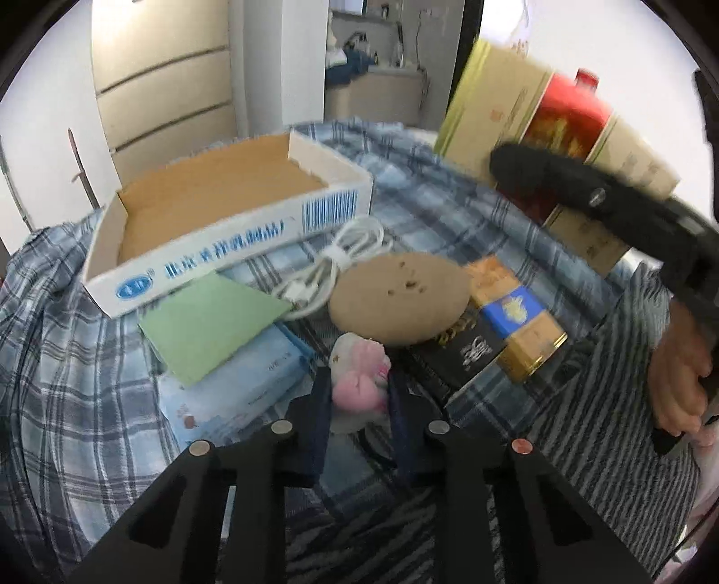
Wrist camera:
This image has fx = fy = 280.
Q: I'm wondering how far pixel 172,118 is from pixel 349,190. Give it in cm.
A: approx 100.0 cm
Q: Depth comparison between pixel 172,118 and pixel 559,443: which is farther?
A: Pixel 172,118 is further.
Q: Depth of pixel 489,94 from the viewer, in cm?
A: About 6.7 cm from the camera.
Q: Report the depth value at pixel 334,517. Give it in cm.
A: Roughly 10.0 cm.
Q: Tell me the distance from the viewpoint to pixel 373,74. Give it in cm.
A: 111.2 cm.
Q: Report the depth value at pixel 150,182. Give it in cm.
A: Estimated at 23.3 cm.
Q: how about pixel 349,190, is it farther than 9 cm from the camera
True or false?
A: true
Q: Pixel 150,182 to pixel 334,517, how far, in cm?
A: I get 36.4 cm.
